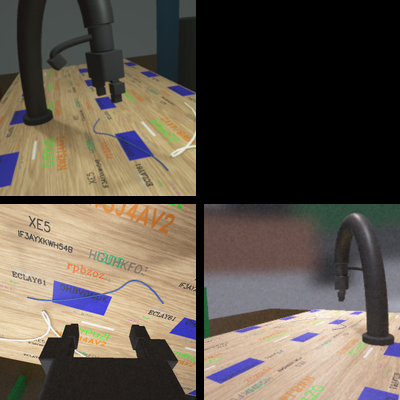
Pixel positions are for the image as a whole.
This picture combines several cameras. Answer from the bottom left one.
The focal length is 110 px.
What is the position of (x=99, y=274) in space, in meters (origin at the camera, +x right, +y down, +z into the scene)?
(0.003, -0.050, 0.202)

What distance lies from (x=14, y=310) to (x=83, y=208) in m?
0.257

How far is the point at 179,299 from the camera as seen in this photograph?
223 millimetres

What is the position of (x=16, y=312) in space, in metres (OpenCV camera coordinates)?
(-0.194, 0.025, 0.262)

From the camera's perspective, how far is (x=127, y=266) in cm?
19.2

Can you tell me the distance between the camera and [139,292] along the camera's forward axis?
0.218 meters

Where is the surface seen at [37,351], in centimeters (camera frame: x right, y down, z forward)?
(-19.4, 15.9, 35.0)

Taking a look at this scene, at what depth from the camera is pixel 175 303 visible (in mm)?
228

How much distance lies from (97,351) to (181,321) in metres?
0.230

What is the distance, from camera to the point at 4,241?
17.8cm

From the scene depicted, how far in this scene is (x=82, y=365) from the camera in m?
0.069

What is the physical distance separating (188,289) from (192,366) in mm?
293

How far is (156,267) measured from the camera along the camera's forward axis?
19.1 cm

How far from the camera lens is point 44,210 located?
154mm

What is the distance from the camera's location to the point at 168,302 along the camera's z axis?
0.227m

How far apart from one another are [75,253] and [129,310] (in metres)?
0.158
